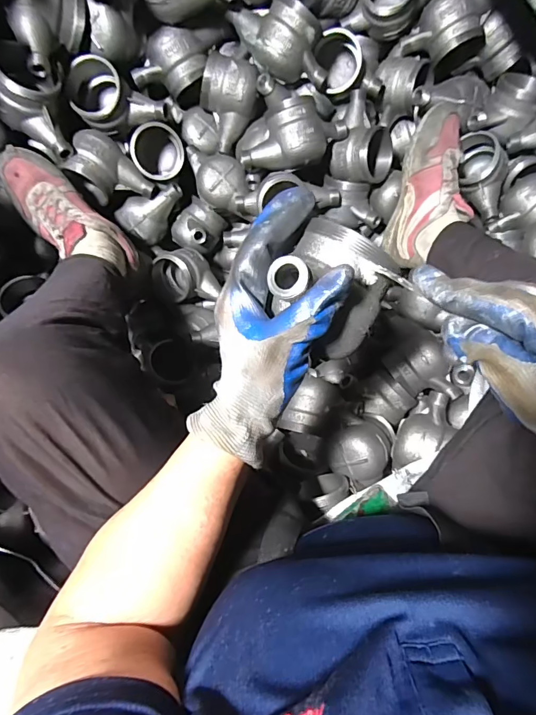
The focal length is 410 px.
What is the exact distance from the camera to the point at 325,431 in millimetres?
573

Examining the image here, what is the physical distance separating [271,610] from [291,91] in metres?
0.68

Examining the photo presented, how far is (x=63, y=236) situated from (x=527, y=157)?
0.70 metres

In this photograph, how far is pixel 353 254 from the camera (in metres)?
0.27

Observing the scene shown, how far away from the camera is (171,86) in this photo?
2.077 ft

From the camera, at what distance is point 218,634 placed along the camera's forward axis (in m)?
0.21

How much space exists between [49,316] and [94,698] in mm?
257

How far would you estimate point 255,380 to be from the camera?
10.31 inches

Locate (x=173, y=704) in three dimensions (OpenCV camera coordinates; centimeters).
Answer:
(-4.5, 16.7, 19.3)

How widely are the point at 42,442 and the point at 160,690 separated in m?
0.17

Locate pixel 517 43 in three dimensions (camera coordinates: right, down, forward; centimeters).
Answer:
(37.8, -47.2, 63.6)

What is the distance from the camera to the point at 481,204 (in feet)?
2.18

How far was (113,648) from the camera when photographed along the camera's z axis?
22.9 centimetres

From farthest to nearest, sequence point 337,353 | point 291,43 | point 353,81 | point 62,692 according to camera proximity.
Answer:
point 353,81, point 291,43, point 337,353, point 62,692

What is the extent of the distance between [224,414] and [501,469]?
0.28 meters

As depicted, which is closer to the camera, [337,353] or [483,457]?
[337,353]

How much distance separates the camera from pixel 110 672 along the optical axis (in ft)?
0.69

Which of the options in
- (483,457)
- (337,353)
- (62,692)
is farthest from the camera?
(483,457)

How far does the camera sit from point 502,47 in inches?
25.12

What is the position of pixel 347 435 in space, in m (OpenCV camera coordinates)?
(0.105, 0.104, 0.537)

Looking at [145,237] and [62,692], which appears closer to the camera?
[62,692]

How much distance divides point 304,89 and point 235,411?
22.64 inches

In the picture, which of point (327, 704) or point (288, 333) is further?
point (288, 333)
